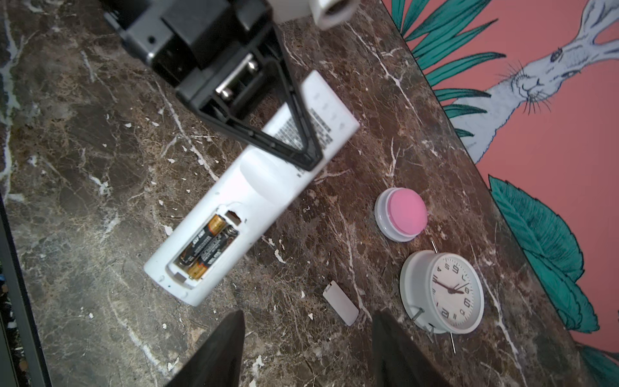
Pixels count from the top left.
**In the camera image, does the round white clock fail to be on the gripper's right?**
no

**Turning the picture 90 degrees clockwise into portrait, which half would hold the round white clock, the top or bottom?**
bottom

